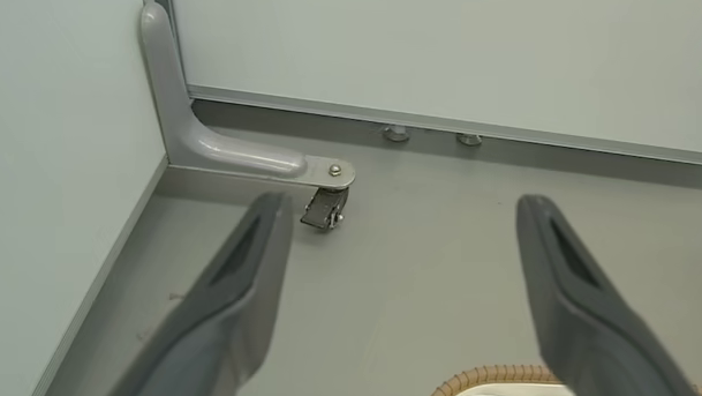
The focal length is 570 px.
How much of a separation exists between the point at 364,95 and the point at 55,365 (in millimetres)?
436

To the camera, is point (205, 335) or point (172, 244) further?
point (172, 244)

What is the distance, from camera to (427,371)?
55.7 centimetres

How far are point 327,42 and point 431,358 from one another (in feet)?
1.216

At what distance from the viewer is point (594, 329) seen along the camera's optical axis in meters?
0.075

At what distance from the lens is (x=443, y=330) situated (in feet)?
1.934

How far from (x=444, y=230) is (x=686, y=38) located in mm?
354

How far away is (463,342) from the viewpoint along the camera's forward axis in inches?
22.87

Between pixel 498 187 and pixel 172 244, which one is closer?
pixel 172 244

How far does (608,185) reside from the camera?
0.764m

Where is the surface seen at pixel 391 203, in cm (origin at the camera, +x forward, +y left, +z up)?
(71.2, -5.3, -0.7)

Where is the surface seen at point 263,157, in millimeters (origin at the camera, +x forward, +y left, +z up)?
(624, 95, 45)

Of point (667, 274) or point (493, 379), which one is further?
point (667, 274)

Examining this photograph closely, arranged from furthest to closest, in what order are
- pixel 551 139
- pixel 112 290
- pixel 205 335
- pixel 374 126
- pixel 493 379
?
pixel 374 126 → pixel 551 139 → pixel 112 290 → pixel 493 379 → pixel 205 335

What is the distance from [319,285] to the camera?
618 mm

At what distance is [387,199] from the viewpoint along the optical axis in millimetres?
717

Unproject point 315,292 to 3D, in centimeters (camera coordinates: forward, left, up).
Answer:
(61.4, 3.7, -10.2)

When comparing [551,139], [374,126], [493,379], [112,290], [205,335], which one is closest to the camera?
[205,335]

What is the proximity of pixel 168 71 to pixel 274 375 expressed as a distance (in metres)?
0.310

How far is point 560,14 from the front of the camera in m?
0.599

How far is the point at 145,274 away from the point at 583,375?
597 mm

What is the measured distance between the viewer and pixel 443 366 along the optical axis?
0.560m

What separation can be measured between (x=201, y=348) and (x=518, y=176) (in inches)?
28.83
